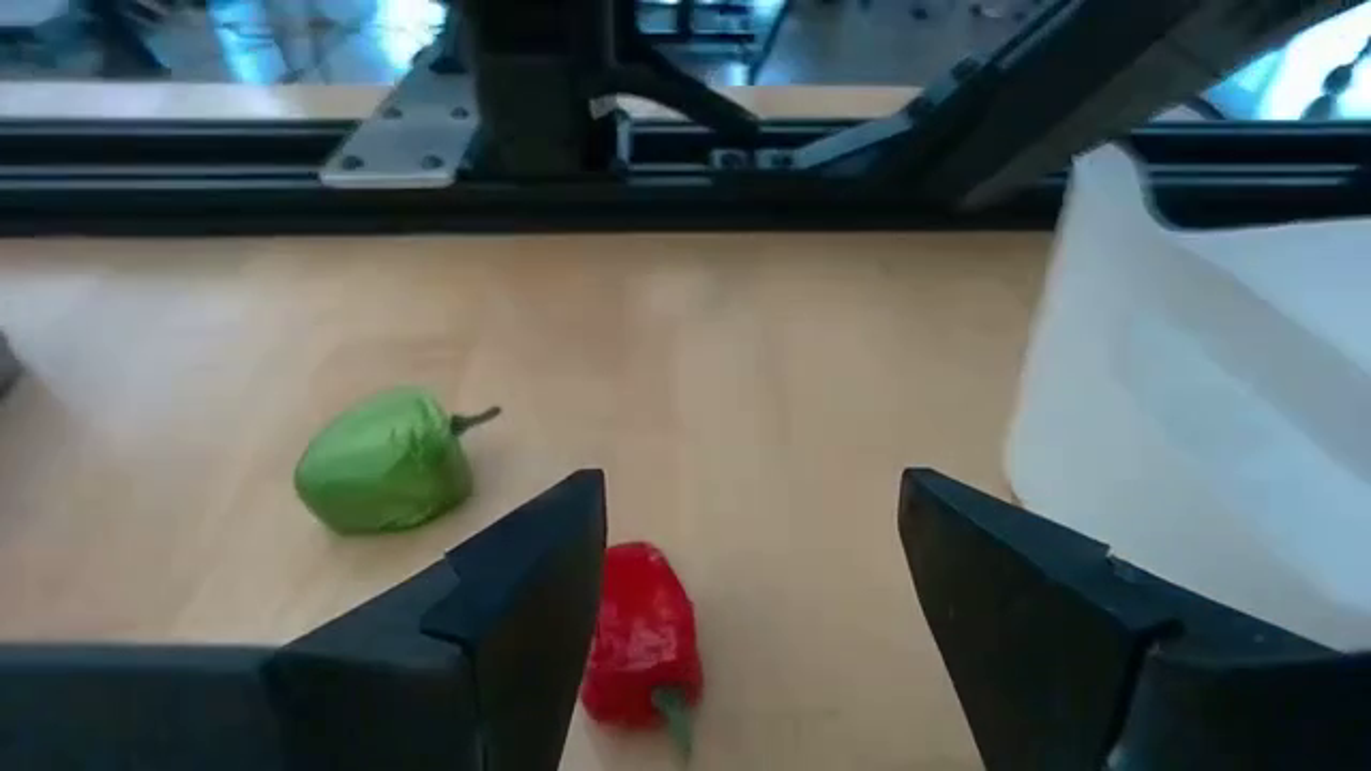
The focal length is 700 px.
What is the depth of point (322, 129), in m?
0.312
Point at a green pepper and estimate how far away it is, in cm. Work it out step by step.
Pixel: (382, 470)
Edge pixels: (310, 444), (473, 482)
Apparent size = sqrt((473 - 310)^2 + (482 - 444)^2) = 167 px
True size ≈ 3.7 cm
Depth = focal length * true size / apparent size = 700 * 3.7 / 167 = 15.5 cm
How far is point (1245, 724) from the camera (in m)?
0.048
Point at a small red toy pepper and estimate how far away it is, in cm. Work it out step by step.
Pixel: (645, 677)
Edge pixels: (634, 728), (665, 557)
Apparent size = sqrt((665 - 634)^2 + (728 - 557)^2) = 174 px
True size ≈ 3.3 cm
Depth = focal length * true size / apparent size = 700 * 3.3 / 174 = 13.3 cm
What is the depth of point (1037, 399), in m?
0.169
